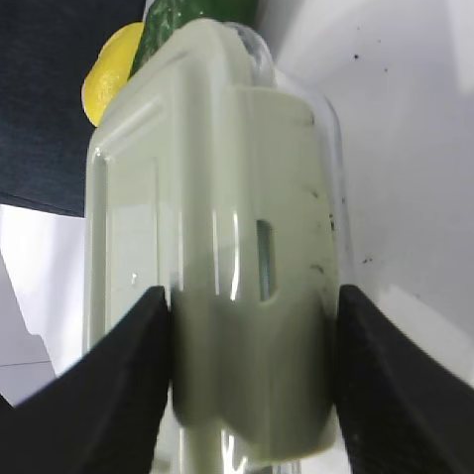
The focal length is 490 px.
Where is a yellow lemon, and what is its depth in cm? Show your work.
Position in the image: (107, 77)
Edges: (87, 115), (136, 23)
Span in pixels = √((136 - 87)² + (115 - 23)²) = 104 px
Real span ≈ 5.5 cm
Depth = focal length · real span / span in pixels = 490 · 5.5 / 104 = 25.9 cm
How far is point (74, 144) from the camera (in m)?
0.331
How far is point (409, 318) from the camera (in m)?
0.140
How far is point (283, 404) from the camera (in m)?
0.095
